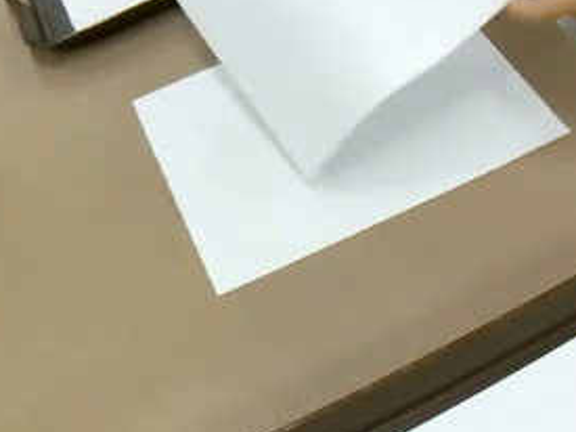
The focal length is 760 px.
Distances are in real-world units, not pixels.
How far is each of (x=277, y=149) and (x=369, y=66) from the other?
11.3 centimetres

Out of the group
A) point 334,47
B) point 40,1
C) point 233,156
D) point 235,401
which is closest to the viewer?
point 235,401

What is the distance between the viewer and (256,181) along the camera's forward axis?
0.573 metres

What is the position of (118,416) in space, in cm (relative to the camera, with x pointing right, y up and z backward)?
(-11.4, -13.4, -48.6)

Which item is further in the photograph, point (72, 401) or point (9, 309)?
point (9, 309)

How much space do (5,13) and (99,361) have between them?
424 mm

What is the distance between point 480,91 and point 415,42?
12.0 centimetres

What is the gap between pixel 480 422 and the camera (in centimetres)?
44.5

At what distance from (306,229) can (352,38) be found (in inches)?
5.49

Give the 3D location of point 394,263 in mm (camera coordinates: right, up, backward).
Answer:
(74, -32, -520)

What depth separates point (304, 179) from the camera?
569 mm

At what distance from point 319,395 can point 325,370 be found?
1.8 cm

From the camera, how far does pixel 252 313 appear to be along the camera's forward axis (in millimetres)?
513

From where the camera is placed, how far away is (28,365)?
20.22 inches

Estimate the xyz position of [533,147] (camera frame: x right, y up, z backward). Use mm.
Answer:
(187, 53, -556)

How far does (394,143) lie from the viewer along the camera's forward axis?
1.889 ft

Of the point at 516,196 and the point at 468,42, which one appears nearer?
the point at 516,196

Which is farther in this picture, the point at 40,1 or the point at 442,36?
the point at 40,1

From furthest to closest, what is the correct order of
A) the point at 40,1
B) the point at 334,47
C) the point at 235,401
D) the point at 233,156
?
the point at 40,1 > the point at 233,156 > the point at 334,47 > the point at 235,401

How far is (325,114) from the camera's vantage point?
1.757ft

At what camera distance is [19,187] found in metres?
0.605

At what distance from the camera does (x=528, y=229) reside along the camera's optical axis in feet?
1.707

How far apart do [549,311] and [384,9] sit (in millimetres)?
232
